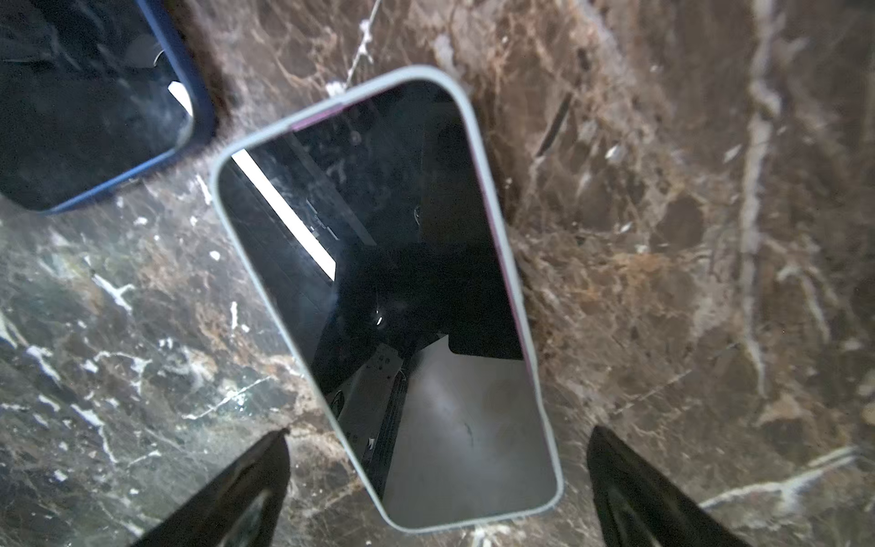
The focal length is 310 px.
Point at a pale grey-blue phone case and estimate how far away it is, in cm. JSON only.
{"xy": [383, 293], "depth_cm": 9.8}
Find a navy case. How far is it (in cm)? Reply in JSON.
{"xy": [85, 104], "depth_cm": 8.0}
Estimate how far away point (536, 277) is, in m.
0.100
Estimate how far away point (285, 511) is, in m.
0.142
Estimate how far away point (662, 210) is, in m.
0.092
